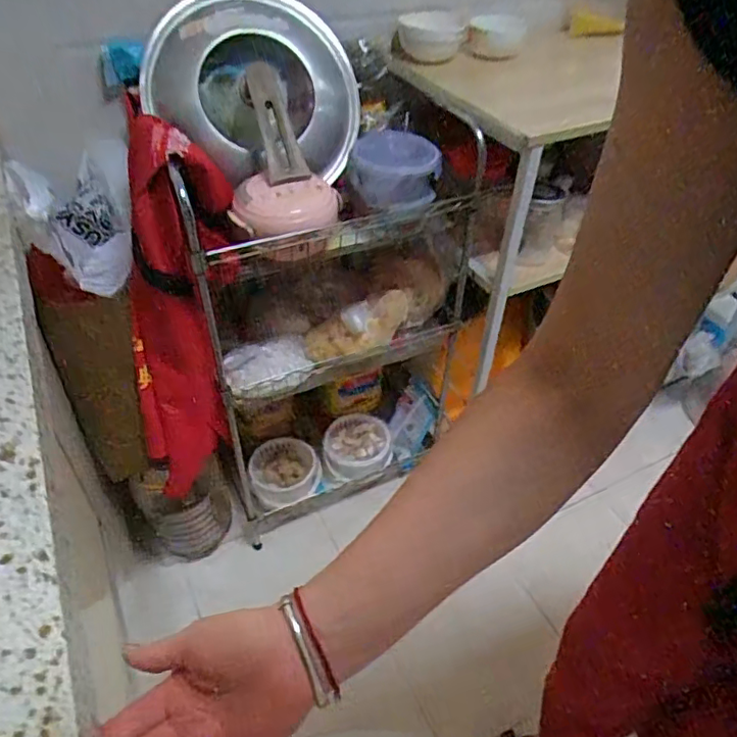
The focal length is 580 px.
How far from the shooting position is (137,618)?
1111 millimetres

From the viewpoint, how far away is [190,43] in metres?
0.79

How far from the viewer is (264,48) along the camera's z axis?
839 millimetres

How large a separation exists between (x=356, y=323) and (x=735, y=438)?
594 millimetres

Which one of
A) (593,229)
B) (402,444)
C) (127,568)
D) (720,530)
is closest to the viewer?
(593,229)

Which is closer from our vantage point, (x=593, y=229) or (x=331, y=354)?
(x=593, y=229)

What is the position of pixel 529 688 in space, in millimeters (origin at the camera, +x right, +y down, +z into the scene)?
(270, 538, 982)

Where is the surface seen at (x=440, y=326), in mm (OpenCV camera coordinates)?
(130, -77, 1058)

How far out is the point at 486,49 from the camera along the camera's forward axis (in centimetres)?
101.8

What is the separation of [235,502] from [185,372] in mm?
358

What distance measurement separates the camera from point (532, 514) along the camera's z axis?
34.8cm

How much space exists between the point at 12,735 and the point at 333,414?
1.03 meters

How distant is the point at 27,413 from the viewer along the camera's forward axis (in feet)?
1.48

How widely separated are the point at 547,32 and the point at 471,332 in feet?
1.89

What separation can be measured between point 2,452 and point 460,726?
86.5cm

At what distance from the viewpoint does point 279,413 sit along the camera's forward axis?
1.24 m

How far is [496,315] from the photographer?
3.295 feet

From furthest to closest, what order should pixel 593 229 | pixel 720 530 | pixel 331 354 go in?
pixel 331 354, pixel 720 530, pixel 593 229

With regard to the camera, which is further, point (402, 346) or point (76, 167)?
point (402, 346)

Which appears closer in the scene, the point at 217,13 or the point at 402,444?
the point at 217,13

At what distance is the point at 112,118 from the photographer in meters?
1.04

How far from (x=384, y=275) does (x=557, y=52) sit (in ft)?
1.82

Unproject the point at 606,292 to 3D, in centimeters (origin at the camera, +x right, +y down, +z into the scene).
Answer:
(13.0, -4.2, 31.9)
